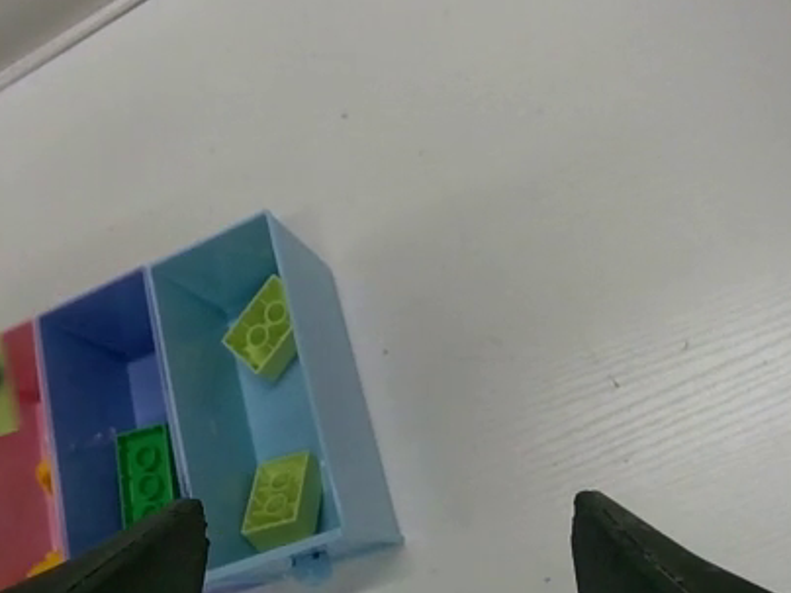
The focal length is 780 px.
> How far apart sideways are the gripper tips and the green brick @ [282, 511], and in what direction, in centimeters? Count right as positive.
-6.1
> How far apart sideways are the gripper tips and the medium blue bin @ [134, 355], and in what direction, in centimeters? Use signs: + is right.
-16.5
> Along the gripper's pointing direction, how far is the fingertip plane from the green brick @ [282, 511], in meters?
0.132
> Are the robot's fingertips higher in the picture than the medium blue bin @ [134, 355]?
no
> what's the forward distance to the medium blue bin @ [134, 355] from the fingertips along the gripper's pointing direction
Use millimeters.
249
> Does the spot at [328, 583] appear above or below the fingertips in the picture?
below
